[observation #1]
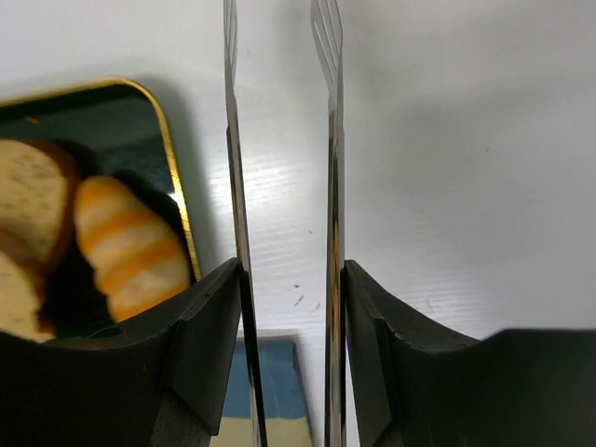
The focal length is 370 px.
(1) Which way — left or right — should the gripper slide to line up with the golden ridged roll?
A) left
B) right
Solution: A) left
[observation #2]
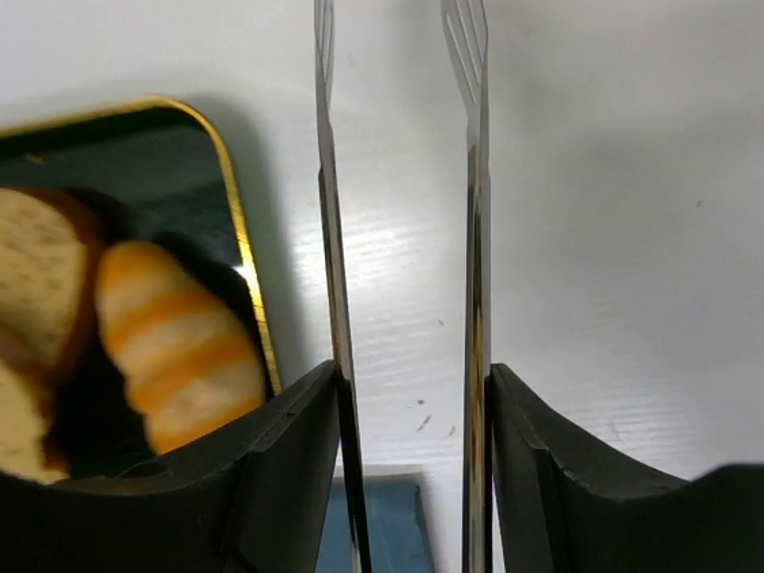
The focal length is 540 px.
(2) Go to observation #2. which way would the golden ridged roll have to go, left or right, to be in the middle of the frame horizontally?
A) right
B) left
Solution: A) right
